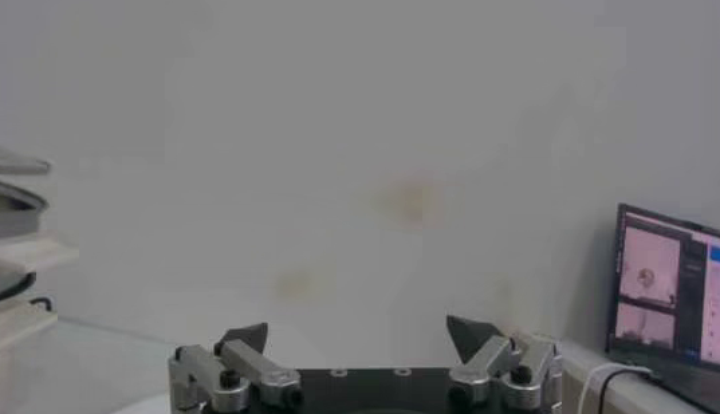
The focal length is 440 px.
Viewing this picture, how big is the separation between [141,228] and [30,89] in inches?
10.70

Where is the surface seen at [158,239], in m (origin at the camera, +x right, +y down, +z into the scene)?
(-0.323, 0.052, 0.690)

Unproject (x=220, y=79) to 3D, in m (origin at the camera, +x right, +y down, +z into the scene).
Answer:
(-0.225, -0.204, 0.708)

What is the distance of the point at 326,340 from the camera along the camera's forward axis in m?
0.721

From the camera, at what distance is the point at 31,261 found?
0.323 m

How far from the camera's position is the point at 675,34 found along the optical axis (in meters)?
0.813

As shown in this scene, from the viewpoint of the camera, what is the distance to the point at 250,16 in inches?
28.15

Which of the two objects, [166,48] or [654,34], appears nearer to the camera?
[166,48]

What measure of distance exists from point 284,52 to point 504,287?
1.762ft

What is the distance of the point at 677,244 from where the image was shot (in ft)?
2.493

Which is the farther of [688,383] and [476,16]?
[476,16]

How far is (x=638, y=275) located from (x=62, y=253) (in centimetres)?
80.5

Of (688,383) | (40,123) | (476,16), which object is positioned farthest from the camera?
(476,16)

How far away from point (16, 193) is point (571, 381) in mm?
718

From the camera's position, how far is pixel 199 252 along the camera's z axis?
0.698 meters

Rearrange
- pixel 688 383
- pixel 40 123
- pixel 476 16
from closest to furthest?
pixel 688 383 → pixel 40 123 → pixel 476 16

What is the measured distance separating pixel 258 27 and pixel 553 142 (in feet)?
1.745

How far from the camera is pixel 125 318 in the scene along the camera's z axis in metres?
0.677

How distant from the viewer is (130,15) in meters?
0.689

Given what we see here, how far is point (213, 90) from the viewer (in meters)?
0.706

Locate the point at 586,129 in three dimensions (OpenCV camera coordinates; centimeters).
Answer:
(39.2, -13.4, 78.9)

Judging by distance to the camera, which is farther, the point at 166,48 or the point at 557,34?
the point at 557,34

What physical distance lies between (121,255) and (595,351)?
78.4 cm
